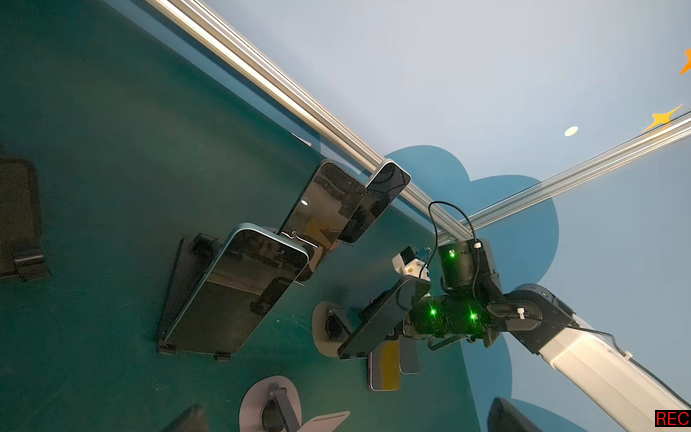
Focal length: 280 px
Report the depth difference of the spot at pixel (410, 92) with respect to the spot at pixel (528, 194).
-24.3 centimeters
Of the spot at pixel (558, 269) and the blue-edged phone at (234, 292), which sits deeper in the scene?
The spot at pixel (558, 269)
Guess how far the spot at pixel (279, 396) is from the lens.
30.3 centimeters
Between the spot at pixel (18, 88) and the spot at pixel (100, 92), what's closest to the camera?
The spot at pixel (18, 88)
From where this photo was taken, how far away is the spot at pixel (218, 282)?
22.9 centimeters
